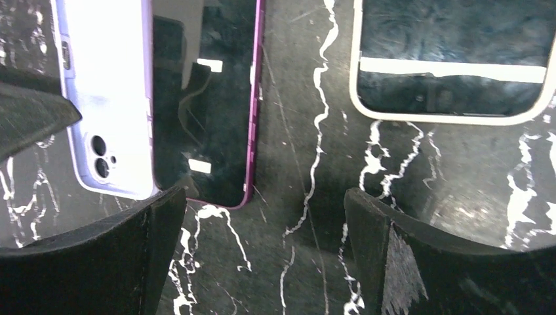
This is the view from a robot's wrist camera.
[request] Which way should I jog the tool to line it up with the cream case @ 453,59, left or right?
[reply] Right.
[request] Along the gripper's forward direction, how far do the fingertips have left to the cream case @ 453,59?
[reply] 23 mm.
